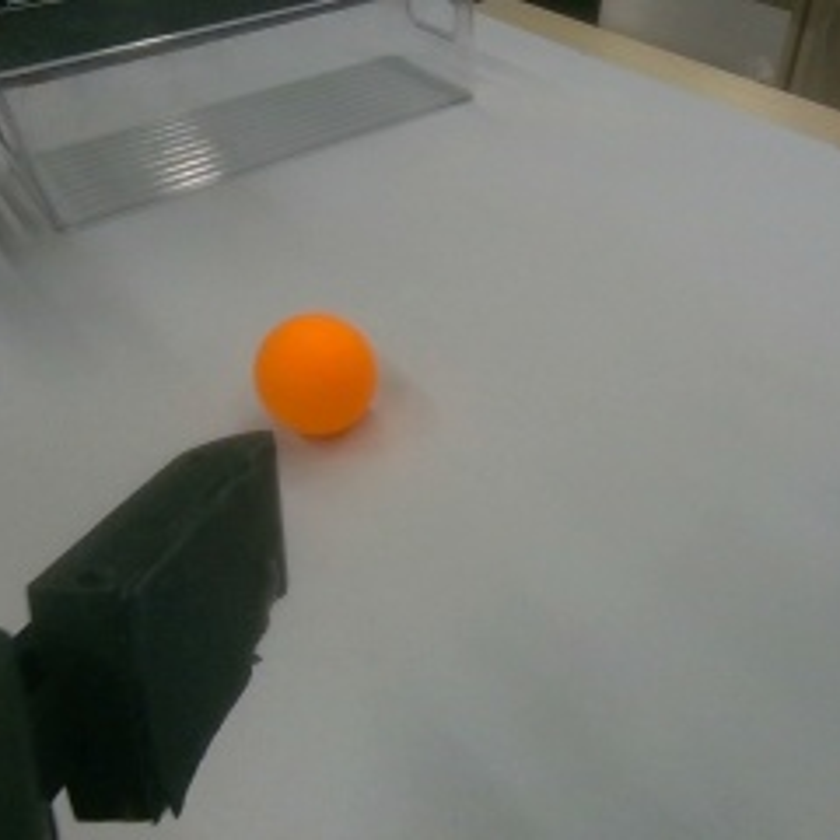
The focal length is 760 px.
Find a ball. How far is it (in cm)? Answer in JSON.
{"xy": [320, 372], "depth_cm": 24.0}
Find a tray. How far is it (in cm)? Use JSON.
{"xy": [197, 85], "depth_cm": 36.3}
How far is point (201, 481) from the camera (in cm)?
8.0
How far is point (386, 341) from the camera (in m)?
0.304
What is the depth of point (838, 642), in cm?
21.1
